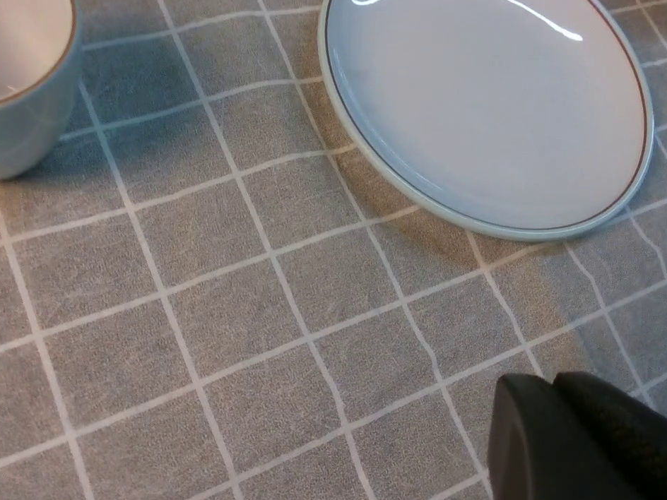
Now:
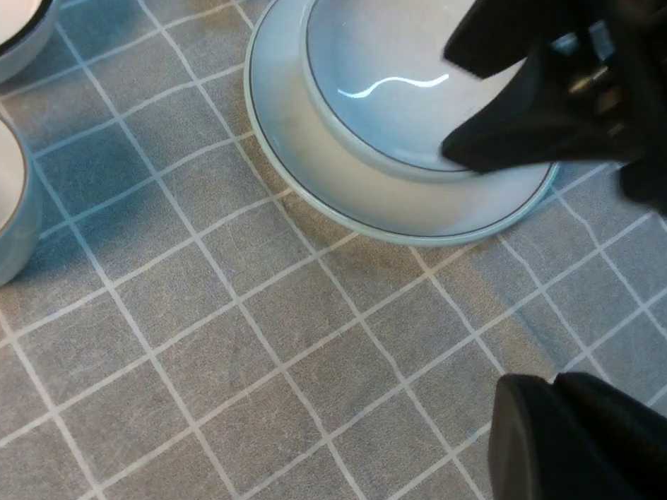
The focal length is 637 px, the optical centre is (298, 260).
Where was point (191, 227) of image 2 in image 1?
[233, 163]
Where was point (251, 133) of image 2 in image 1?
[316, 78]
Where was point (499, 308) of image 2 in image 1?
[556, 322]
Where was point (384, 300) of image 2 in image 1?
[431, 287]
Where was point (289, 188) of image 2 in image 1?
[349, 144]
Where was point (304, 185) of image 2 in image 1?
[369, 142]
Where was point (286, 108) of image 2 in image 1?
[359, 58]
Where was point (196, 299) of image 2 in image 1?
[225, 242]
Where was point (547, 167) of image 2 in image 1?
[627, 183]
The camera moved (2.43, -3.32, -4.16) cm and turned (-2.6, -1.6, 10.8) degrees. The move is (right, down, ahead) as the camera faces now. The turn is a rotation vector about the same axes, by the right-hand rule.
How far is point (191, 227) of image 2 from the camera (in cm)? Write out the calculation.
Match in image 1: (233, 163)
Lens distortion: small
Corrected for the turn = (233, 163) rotated by (2.6, 1.6, -10.8) degrees = (231, 146)
Parallax in y = 146 - 227 = -81 px
Pixels from centre = 146 - 260 = -114 px
Depth = (focal length * move down - pixels from centre * move ahead) / parallax = (637 * (-3.32) - (-114) * (-4.16)) / (-81) = (-2114.84 - 474.24) / (-81) = -2589.08 / (-81) = 32.0 cm
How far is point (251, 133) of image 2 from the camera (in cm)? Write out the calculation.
Match in image 1: (316, 78)
Lens distortion: small
Corrected for the turn = (316, 78) rotated by (2.6, 1.6, -10.8) degrees = (296, 45)
Parallax in y = 45 - 133 = -88 px
Pixels from centre = 45 - 260 = -215 px
Depth = (focal length * move down - pixels from centre * move ahead) / parallax = (637 * (-3.32) - (-215) * (-4.16)) / (-88) = (-2114.84 - 894.4) / (-88) = -3009.24 / (-88) = 34.2 cm
